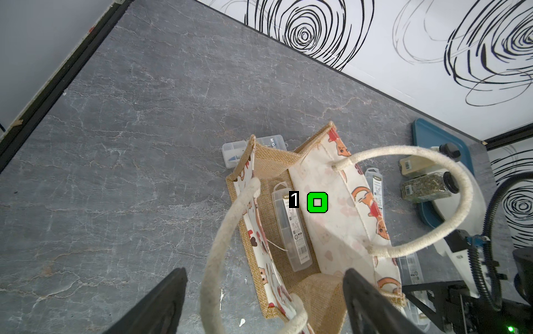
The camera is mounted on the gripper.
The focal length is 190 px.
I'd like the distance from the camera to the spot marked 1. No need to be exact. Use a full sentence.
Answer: The distance between the lens and the spot marked 1 is 323 mm.
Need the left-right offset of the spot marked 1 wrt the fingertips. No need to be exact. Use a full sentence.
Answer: The lateral shift required before the jaws line up with the spot marked 1 is 91 mm to the right.
